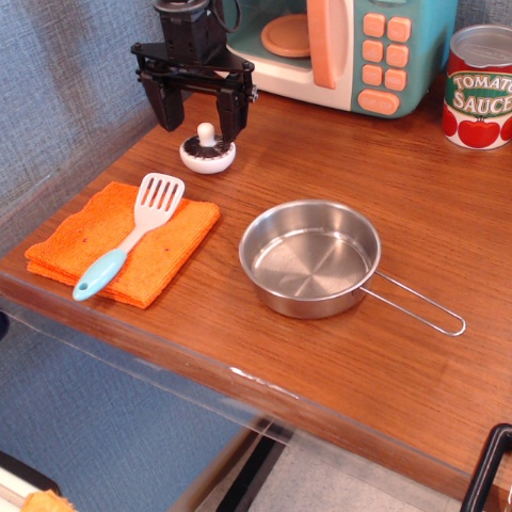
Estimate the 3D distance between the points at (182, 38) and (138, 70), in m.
0.064
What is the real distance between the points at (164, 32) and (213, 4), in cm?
4.2
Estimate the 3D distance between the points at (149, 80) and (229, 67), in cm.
7.1
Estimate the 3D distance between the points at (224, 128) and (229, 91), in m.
0.036
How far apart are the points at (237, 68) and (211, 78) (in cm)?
3.5
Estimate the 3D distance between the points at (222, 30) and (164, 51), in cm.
4.7
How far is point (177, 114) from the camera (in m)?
0.546
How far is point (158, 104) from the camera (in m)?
0.520
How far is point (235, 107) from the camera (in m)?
0.497
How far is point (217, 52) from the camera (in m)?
0.499
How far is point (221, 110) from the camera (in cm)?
50.2
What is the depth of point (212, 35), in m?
0.491
